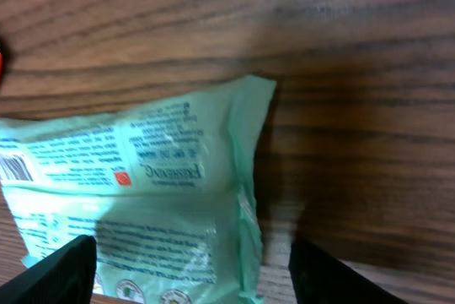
Q1. Teleop check: in the wrist view, should I jog up or down to line up with the green packet, and how far? Tell me briefly.
A1. Just 1.0 inches up.

Q2. Which way should the end effector shift to line up with the green packet, left or right? Tell me briefly.
A2. Easy: left.

